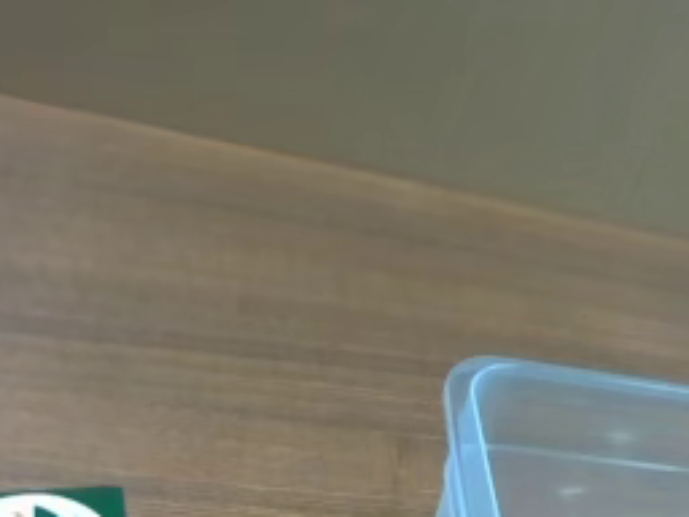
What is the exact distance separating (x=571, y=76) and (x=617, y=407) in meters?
0.344

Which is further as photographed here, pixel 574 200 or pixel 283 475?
pixel 574 200

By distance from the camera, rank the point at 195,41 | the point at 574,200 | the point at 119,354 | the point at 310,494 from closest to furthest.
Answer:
the point at 310,494, the point at 119,354, the point at 195,41, the point at 574,200

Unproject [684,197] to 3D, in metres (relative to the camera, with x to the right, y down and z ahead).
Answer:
(0.252, -0.045, 0.618)

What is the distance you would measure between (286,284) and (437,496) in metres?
0.161

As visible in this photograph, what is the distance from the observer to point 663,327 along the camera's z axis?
518mm

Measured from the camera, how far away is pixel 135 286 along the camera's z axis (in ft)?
1.463

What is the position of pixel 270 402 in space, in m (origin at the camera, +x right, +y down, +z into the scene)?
(-0.031, 0.063, 0.390)

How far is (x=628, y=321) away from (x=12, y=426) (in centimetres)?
33.8

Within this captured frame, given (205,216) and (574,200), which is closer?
(205,216)

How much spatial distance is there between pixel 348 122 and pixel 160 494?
1.067ft

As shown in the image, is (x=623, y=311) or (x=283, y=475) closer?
(x=283, y=475)

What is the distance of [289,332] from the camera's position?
43.7 centimetres

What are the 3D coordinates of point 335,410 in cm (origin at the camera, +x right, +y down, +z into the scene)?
(-0.3, 6.7, 39.2)

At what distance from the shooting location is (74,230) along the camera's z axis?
47.8 centimetres

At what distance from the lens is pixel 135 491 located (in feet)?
1.090

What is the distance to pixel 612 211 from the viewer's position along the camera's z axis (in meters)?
0.626

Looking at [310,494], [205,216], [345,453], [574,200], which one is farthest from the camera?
[574,200]

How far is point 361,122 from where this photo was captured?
59.6 cm

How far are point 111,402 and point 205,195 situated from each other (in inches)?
7.68

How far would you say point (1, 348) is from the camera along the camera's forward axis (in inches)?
15.28

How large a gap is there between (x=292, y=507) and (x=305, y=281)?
164mm

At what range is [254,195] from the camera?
0.553 meters
